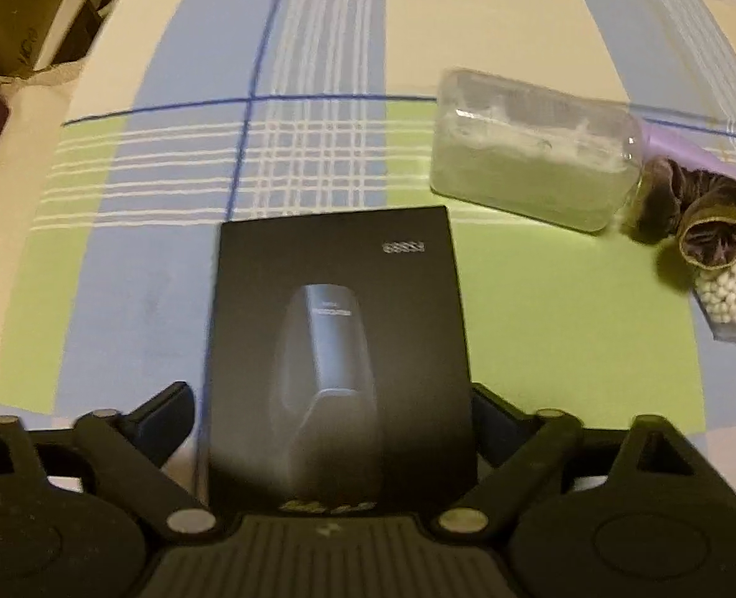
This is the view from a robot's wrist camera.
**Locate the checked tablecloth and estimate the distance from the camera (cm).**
(524, 23), 24.9 centimeters

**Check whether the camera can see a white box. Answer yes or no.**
no

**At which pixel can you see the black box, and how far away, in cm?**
(337, 340), 12.4 centimeters

